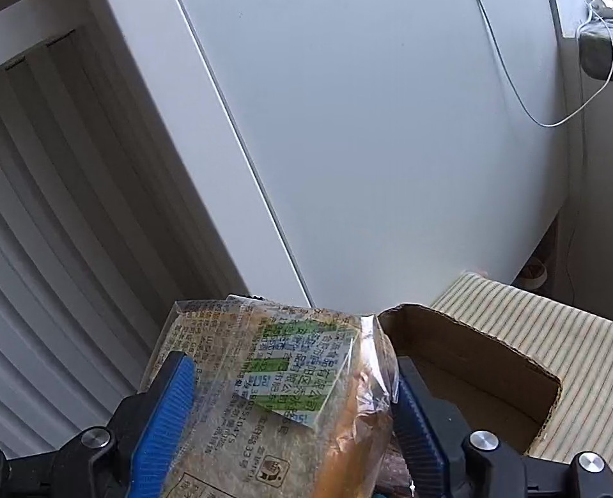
[request] the camera and the box at (481,363) more than 0.19 m apart? True or false?
[reply] true
[request] the camera and the bread bag at (277,466) more than 0.2 m apart? True or false?
[reply] false
[request] the camera and the white cabinet at (346,114) more than 0.2 m apart? True or false?
[reply] true
[request] the camera and pixel (436,348) more than 0.6 m apart? True or false?
[reply] false
[request] the camera and pixel (59,218) more than 0.1 m apart? True or false?
[reply] true
[request] the camera and pixel (494,75) more than 0.2 m apart? True or false?
[reply] true
[request] Depth check: is pixel (245,275) in front of pixel (208,364) from the camera's point of view? True or false?
[reply] false
